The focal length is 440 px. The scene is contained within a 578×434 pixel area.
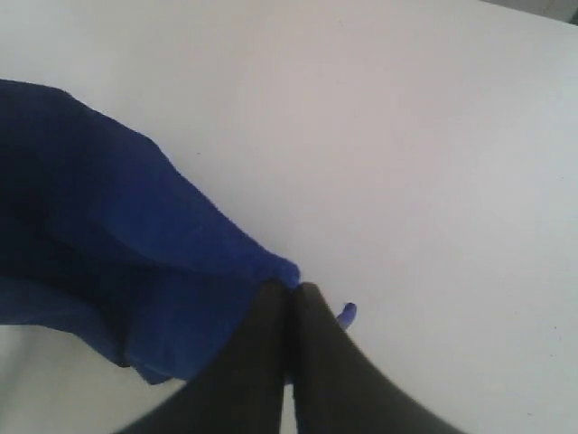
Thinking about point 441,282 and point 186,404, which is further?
point 441,282

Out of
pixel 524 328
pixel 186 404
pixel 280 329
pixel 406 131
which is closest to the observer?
pixel 186 404

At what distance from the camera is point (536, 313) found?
45.0 centimetres

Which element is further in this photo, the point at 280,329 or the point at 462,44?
the point at 462,44

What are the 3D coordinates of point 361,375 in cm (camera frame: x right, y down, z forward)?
(1.2, 3.0, 7.5)

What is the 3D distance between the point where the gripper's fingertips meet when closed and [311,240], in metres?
0.350

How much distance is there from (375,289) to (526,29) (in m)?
0.402

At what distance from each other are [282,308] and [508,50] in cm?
58.5

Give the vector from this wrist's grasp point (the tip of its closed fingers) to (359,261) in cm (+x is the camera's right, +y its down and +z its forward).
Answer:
(7.6, 3.4, 34.2)

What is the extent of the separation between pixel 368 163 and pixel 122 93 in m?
0.298

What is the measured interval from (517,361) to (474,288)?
0.075m

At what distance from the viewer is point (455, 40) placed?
569 mm

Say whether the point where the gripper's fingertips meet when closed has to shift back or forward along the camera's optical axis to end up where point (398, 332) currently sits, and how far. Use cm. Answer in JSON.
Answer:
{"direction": "forward", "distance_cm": 31.8}

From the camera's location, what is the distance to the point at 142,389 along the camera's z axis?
0.378 m

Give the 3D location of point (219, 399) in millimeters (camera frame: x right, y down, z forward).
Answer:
(-10, 30, 66)

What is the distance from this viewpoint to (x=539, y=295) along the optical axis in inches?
17.99

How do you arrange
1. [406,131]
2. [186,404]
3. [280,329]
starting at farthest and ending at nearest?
[406,131] > [280,329] > [186,404]

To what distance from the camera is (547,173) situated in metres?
0.508

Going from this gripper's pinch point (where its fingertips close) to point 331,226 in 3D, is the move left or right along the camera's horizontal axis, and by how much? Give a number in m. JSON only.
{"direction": "right", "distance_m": 0.048}

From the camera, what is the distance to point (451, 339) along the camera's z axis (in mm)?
437

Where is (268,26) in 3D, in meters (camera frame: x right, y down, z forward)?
(-0.024, -0.217, 0.566)

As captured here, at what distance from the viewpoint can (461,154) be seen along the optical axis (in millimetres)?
513

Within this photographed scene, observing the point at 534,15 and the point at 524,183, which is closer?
the point at 524,183

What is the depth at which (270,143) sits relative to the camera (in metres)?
0.509

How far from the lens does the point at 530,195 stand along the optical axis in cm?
49.7

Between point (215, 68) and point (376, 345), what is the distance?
1.194 ft

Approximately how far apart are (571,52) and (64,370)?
66.5 cm
